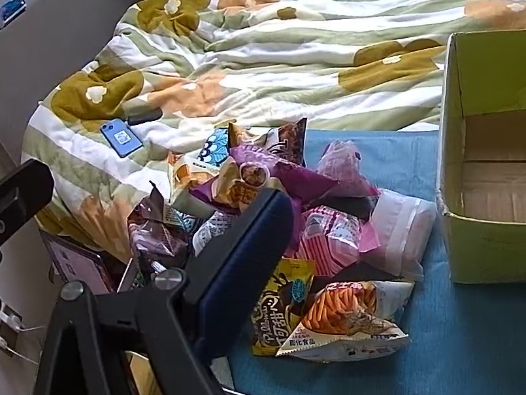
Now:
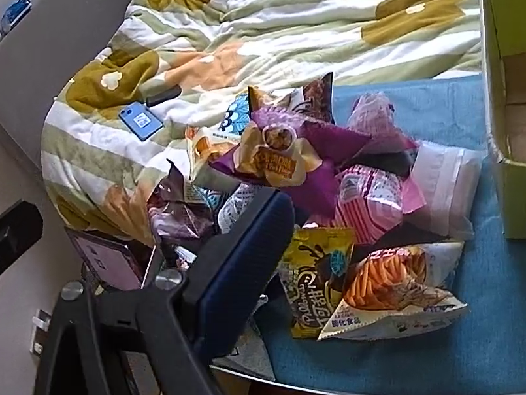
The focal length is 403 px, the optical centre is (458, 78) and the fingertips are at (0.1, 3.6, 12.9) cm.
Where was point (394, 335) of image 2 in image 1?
[344, 358]
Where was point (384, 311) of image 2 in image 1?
[336, 335]
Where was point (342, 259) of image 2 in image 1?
[302, 287]
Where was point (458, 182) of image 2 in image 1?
[412, 229]
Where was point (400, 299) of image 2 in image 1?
[350, 325]
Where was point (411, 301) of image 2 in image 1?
[360, 328]
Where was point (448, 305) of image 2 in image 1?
[392, 334]
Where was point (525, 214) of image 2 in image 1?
[468, 262]
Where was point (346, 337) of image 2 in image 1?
[301, 356]
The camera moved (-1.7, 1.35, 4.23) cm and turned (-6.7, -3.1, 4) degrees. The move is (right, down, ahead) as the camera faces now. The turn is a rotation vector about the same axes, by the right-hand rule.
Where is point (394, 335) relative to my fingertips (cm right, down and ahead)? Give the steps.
Match in image 1: (344, 358)
Lens distortion: too large to triangulate
Estimated depth ≈ 27.2 cm
Right of the camera ≈ -5.2 cm
Down from the camera ≈ 20.7 cm
From the fingertips = (right, down, depth) − fingertips = (-5.2, 20.7, 27.2) − (0.1, 3.6, 12.9) = (-5.3, 17.1, 14.3) cm
Is that point where the fingertips would close? no
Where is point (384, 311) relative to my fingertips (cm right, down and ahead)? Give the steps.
Match in image 1: (336, 335)
Lens distortion: too large to triangulate
Estimated depth ≈ 26.0 cm
Right of the camera ≈ -5.5 cm
Down from the camera ≈ 17.4 cm
From the fingertips = (right, down, depth) − fingertips = (-5.5, 17.4, 26.0) − (0.1, 3.6, 12.9) = (-5.6, 13.8, 13.1) cm
Is that point where the fingertips would close? no
